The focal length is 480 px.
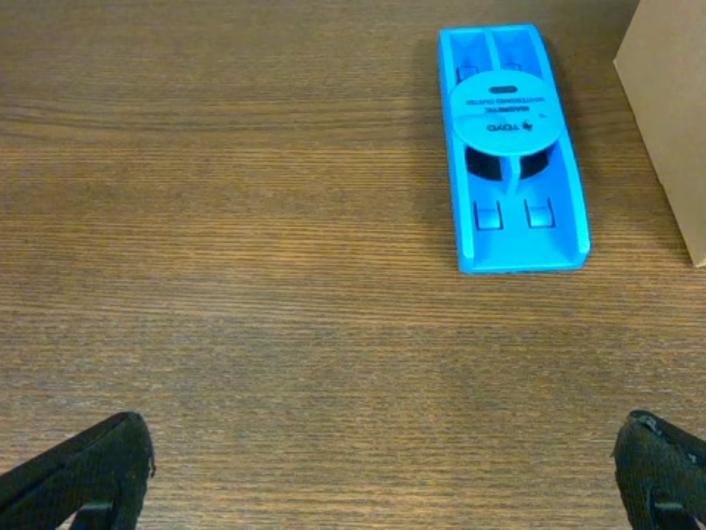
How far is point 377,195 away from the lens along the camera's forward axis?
0.228 metres

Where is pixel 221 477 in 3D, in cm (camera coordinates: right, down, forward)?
(-4.7, 7.7, 17.5)

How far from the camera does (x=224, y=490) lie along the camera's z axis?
17.3cm

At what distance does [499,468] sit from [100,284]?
18.4cm

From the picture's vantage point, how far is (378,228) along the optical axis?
0.718ft

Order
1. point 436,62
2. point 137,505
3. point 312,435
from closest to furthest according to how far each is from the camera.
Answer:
point 137,505 → point 312,435 → point 436,62

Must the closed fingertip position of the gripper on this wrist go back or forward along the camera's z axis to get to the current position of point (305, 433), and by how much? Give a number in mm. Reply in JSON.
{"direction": "forward", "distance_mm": 84}

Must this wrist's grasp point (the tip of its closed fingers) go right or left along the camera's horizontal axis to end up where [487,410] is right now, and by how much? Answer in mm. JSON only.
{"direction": "right", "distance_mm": 44}

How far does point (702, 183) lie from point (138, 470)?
216mm

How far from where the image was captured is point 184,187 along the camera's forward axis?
242 mm

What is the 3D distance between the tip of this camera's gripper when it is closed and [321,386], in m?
0.095

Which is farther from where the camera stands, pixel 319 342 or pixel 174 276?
pixel 174 276

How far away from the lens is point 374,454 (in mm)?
173

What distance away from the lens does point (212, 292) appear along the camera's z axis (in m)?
0.212

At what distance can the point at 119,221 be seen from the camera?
23.6 cm

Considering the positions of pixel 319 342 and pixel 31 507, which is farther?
pixel 319 342

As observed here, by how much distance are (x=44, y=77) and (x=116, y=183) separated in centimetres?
10.4

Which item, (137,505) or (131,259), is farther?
(131,259)

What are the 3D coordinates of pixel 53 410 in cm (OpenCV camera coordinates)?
(-11.7, 5.7, 19.4)

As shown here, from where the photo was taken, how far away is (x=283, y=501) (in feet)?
0.554

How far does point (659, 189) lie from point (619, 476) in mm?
171

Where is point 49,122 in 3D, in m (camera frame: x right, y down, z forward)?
(-0.166, -0.078, 0.274)

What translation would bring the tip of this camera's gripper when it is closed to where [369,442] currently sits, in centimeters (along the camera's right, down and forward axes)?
(0.0, 3.1, 8.0)

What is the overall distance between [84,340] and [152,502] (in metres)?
0.075

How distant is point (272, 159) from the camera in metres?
0.245

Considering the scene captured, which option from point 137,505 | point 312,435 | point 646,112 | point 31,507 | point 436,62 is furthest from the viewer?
point 436,62

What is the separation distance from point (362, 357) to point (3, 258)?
0.175 metres
